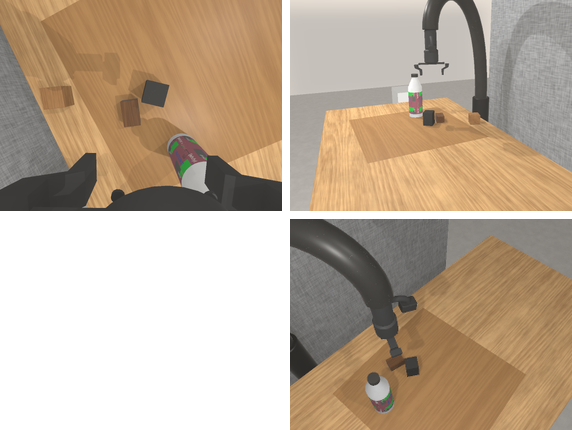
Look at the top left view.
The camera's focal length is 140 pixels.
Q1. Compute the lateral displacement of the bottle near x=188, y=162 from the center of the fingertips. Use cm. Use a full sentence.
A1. With respect to the gripper tips, the lateral displacement of the bottle near x=188, y=162 is 6.1 cm to the right.

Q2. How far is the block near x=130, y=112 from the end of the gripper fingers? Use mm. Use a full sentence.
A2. Measured from the fingertips, the block near x=130, y=112 is 172 mm away.

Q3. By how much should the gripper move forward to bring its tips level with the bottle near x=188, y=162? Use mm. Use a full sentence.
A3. The bottle near x=188, y=162 lies ahead of the gripper tips, along the gripper axis, by 92 mm.

